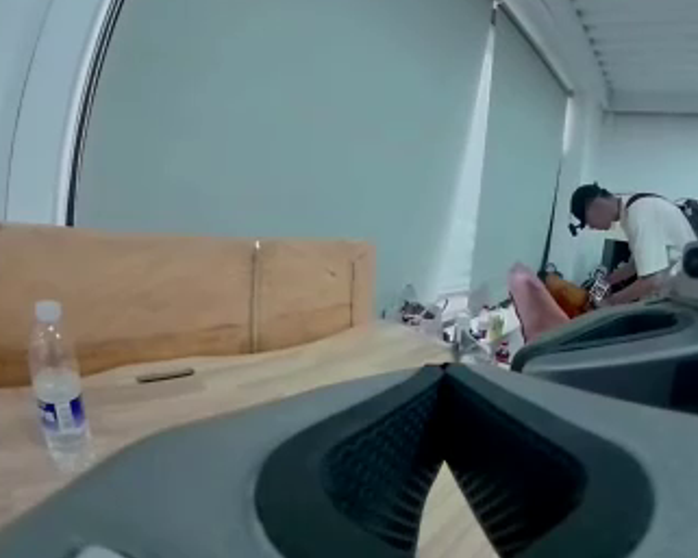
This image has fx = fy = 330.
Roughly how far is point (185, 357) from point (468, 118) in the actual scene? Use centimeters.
around 180.1 centimeters
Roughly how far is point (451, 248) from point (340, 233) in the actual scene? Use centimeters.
around 82.7 centimeters
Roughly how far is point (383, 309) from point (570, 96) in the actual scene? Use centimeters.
around 320.3 centimeters
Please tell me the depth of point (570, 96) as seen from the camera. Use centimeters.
around 264.0 centimeters
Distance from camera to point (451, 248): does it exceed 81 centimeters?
yes
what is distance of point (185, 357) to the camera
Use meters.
around 0.802 meters
